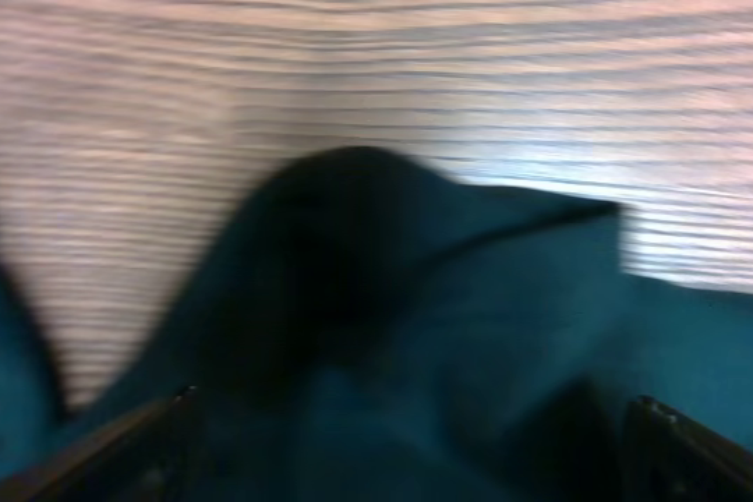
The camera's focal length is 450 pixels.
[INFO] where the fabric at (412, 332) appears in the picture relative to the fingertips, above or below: above
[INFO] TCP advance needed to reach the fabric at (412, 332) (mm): 43
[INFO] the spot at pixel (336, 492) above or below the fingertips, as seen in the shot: below
